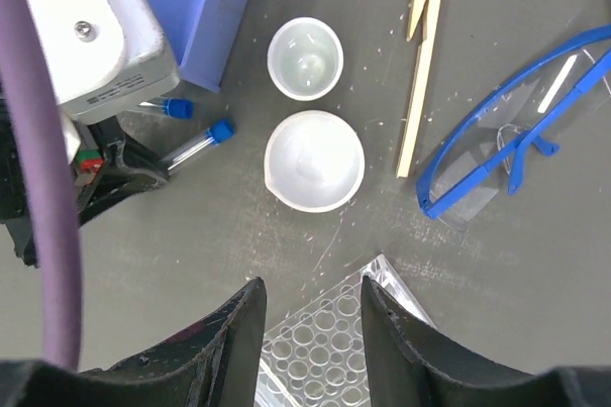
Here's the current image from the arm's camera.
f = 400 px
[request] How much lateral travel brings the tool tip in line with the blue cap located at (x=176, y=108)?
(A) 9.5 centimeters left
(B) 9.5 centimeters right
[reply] A
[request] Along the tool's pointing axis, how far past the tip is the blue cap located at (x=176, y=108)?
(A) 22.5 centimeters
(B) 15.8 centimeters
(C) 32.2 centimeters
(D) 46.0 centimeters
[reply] B
